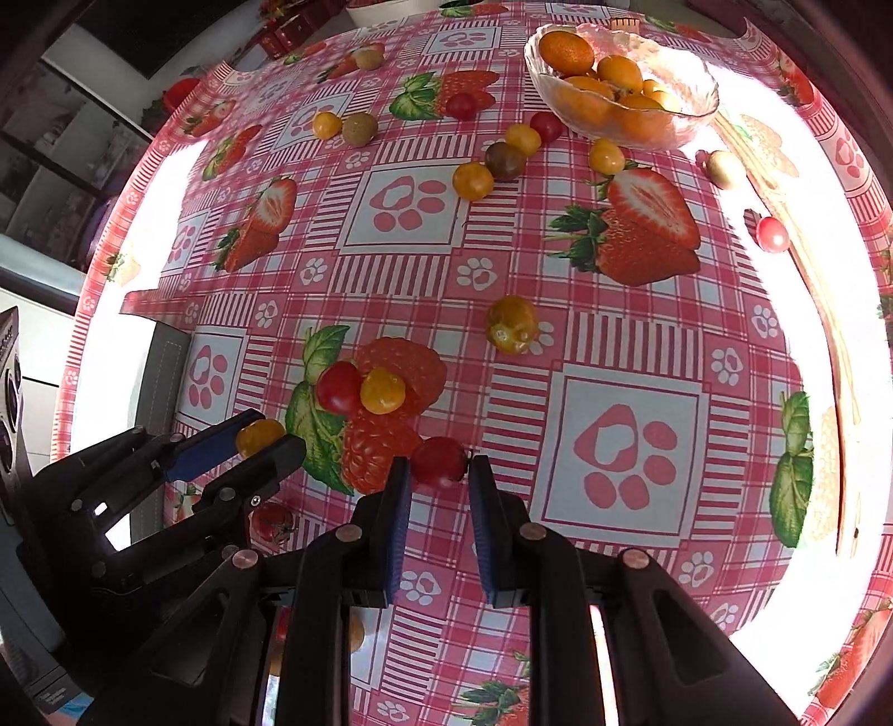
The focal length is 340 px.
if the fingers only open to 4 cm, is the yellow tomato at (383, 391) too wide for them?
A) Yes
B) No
B
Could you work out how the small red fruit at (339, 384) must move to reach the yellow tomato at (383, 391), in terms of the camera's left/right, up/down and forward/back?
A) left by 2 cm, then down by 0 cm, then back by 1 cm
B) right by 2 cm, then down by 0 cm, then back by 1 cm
B
